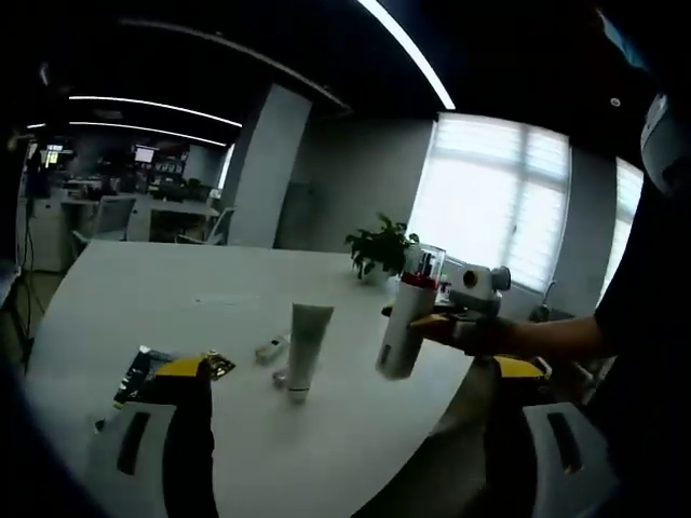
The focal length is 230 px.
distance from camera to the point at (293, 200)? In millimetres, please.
3893 millimetres

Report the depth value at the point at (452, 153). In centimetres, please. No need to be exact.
234 centimetres

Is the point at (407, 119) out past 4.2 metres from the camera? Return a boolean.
False

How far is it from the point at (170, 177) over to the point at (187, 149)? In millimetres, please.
820 millimetres

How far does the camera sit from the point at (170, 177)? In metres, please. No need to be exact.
4.08 metres

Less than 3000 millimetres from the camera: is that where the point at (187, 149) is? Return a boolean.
False

